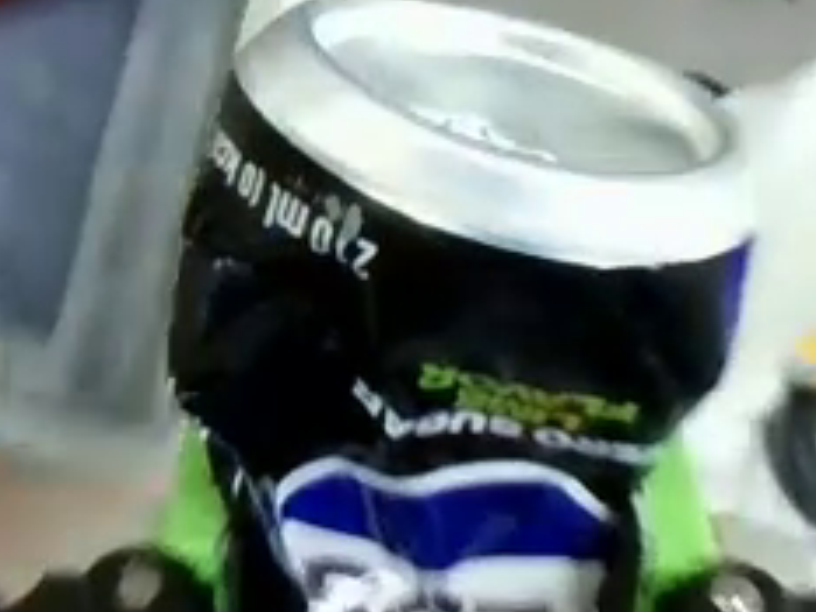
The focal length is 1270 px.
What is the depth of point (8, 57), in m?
0.453
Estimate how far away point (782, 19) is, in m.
1.962
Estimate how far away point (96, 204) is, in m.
0.451
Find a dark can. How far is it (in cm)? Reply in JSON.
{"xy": [457, 428], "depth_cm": 10.7}
